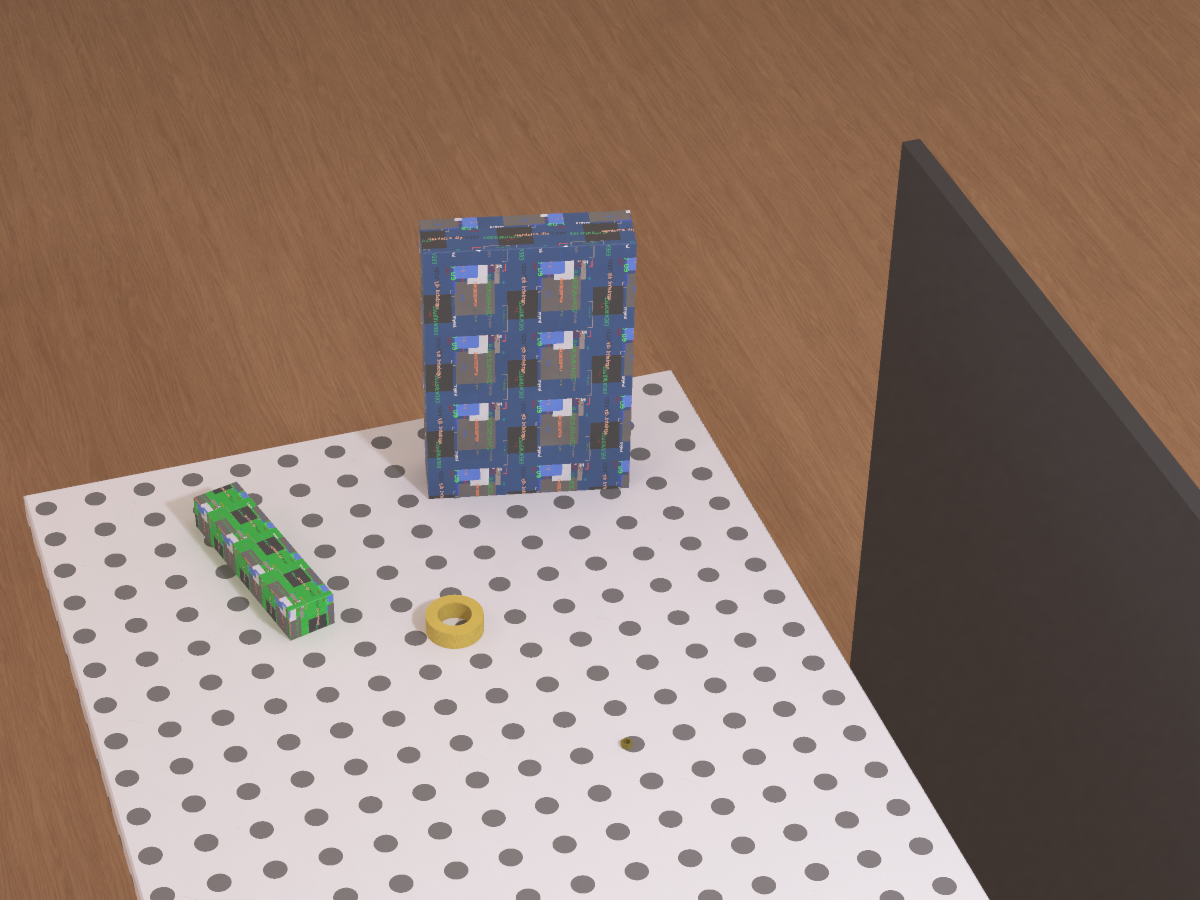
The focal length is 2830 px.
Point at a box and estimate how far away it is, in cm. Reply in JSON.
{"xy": [527, 352], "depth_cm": 267.3}
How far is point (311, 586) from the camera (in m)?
2.61
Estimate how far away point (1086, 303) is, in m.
4.18
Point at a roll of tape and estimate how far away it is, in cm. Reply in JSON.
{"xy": [454, 610], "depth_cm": 263.2}
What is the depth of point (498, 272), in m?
2.61
